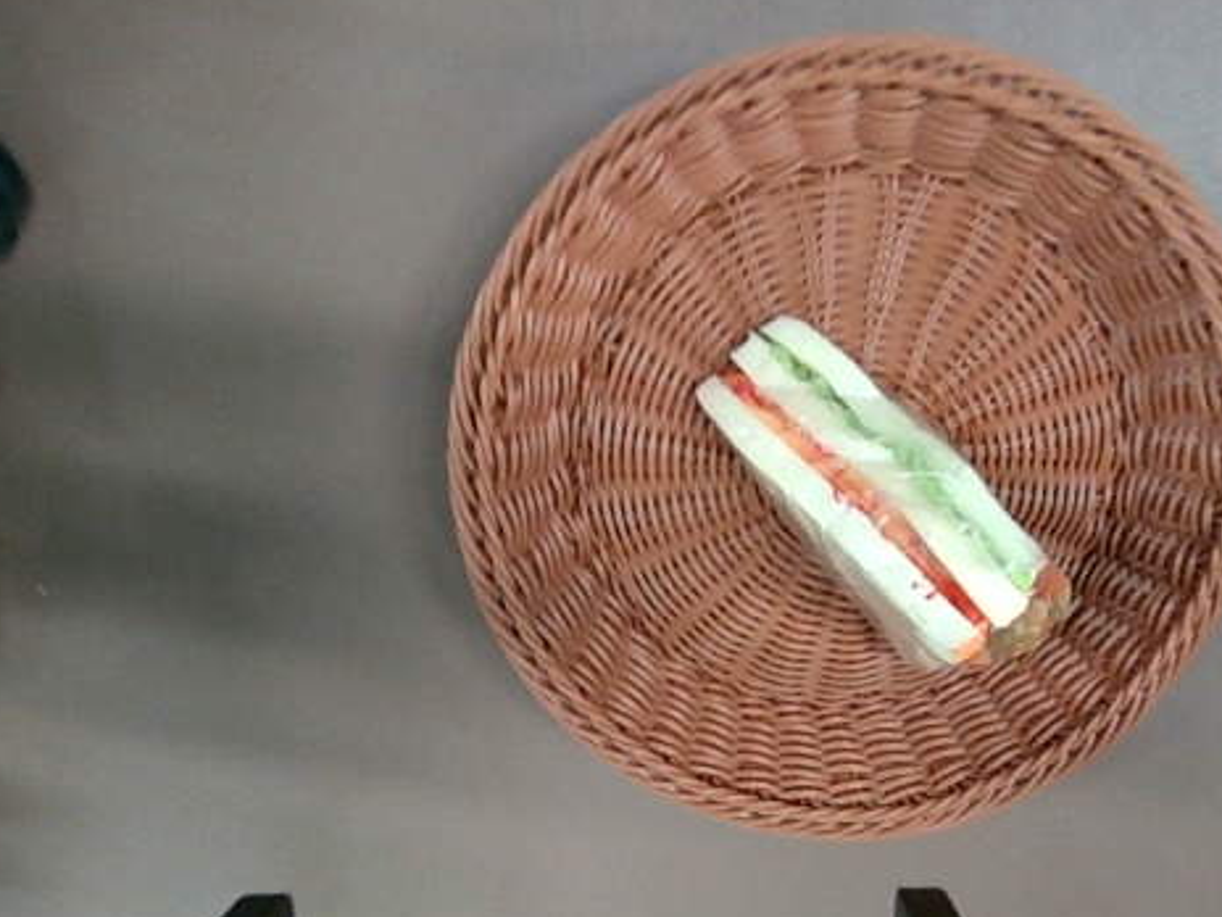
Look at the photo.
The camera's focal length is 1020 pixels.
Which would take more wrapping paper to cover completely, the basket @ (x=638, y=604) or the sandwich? The basket.
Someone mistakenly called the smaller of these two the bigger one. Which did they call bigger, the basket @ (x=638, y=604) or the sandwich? The sandwich.
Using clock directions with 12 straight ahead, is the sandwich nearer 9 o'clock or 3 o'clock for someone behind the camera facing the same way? 3 o'clock.
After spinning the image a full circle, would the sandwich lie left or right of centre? Right.
